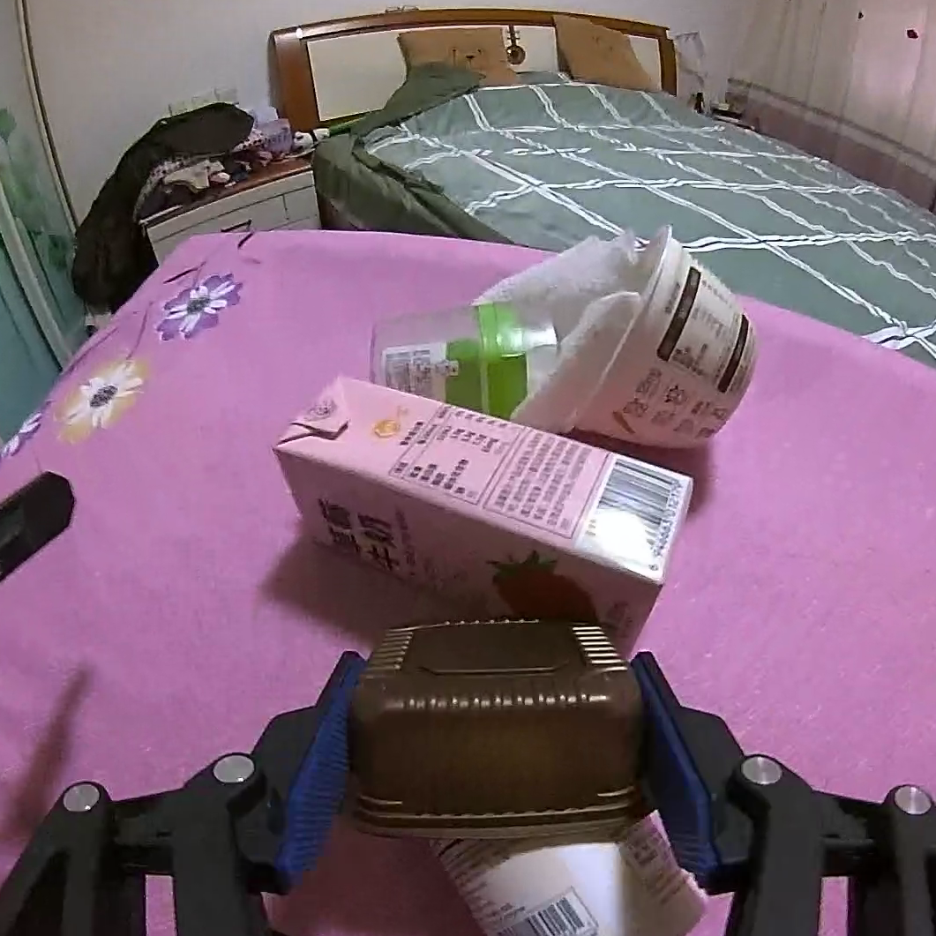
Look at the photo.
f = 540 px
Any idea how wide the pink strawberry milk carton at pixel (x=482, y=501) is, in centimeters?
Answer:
5.9 centimeters
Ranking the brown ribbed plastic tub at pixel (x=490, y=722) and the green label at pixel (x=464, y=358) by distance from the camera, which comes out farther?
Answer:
the green label
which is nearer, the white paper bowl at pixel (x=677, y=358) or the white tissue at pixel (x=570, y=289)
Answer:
the white paper bowl
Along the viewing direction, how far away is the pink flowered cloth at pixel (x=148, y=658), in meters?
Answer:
0.164 meters
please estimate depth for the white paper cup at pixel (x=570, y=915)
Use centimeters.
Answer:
8.4 centimeters
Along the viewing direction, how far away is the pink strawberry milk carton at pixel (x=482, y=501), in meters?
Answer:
0.142 meters
